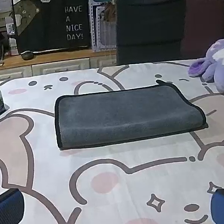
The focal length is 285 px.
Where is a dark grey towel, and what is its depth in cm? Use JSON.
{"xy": [128, 114], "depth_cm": 60.4}
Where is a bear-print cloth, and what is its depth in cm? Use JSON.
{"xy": [156, 190], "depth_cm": 44.6}
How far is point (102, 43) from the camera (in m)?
2.31
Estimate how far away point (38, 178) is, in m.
0.47
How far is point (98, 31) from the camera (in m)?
2.24
